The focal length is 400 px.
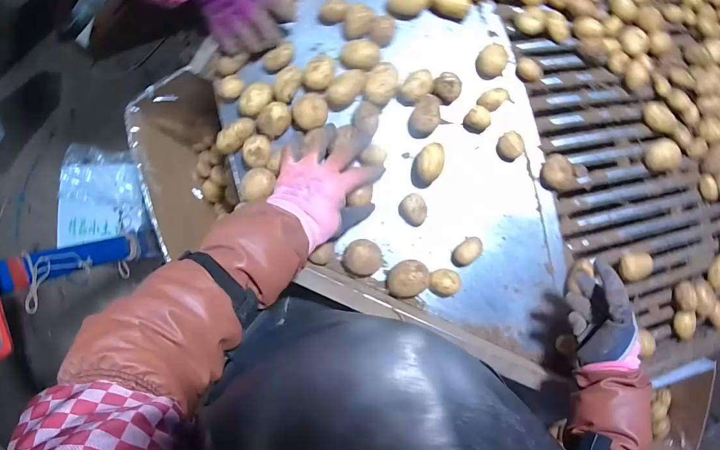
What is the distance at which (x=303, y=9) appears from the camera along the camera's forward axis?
0.548 m

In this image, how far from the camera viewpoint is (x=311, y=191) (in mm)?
464

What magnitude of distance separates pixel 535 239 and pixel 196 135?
75.5 centimetres

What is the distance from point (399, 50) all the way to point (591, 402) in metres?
0.527

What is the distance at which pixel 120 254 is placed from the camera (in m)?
0.882

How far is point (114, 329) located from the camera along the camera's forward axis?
0.250 m

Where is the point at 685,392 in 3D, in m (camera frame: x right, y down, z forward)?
(0.673, 0.319, 0.561)

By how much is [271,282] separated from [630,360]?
0.409 m

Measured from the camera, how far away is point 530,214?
1.774 feet

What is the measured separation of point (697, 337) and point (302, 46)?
809 millimetres

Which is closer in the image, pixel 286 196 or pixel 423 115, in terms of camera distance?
pixel 286 196

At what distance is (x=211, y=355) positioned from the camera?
0.325 meters

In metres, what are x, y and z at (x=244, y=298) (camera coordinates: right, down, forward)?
(-0.115, 0.070, 0.378)

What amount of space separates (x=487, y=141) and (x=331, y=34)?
0.276 m

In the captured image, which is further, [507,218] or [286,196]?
[507,218]

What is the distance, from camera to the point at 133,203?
1.116 metres

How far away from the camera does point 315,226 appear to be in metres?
0.452

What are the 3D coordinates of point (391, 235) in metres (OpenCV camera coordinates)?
(0.044, 0.014, 0.555)

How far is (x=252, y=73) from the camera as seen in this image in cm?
55.0

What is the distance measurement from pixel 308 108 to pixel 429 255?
0.261 meters
